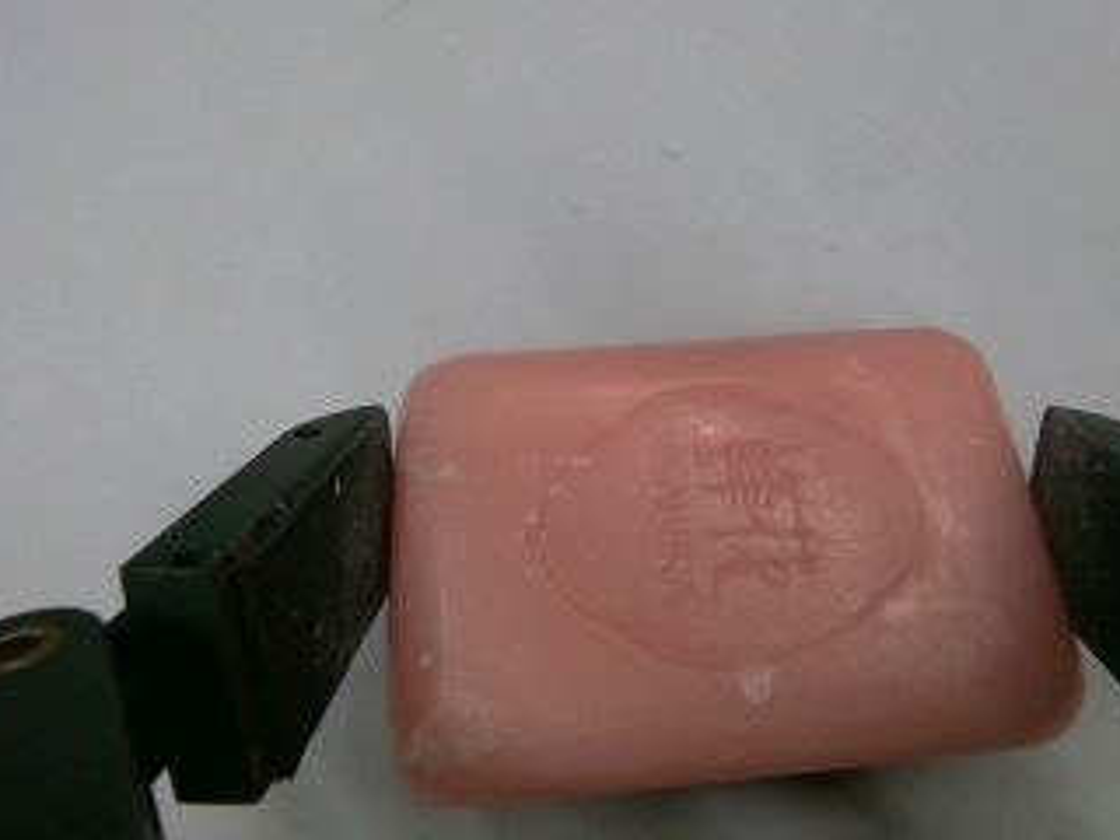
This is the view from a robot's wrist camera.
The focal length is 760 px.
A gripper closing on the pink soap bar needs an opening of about 4.5 cm.
